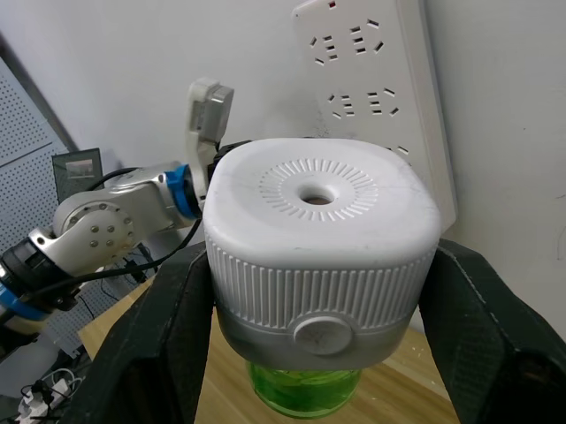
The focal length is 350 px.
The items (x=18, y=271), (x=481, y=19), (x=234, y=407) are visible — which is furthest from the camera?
(x=234, y=407)

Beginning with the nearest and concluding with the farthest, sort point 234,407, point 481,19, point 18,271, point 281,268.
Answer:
1. point 281,268
2. point 481,19
3. point 18,271
4. point 234,407

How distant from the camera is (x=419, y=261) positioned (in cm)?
7.3

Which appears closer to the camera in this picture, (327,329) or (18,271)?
(327,329)

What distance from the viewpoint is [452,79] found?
0.727 ft

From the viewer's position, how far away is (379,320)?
7.7 cm

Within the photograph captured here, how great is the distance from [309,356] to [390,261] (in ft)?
0.101

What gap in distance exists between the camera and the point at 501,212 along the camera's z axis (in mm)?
248

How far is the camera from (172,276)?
7.5 cm

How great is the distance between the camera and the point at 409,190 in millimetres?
88

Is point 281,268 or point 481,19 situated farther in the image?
point 481,19

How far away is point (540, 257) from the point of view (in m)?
0.245

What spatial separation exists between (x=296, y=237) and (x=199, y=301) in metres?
0.027

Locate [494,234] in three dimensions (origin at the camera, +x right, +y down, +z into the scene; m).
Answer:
(0.161, 0.018, 0.263)

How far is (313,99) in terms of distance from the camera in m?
0.315

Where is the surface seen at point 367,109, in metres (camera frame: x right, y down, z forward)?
(0.060, -0.072, 0.246)

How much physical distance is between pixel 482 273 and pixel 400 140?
18.4 cm

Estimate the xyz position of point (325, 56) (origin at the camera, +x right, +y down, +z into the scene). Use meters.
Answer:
(0.030, -0.110, 0.244)

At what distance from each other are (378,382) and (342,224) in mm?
341

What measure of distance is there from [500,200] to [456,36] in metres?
0.116

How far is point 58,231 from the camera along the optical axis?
0.883 ft

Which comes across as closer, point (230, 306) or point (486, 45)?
point (230, 306)

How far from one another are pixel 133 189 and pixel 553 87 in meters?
0.292
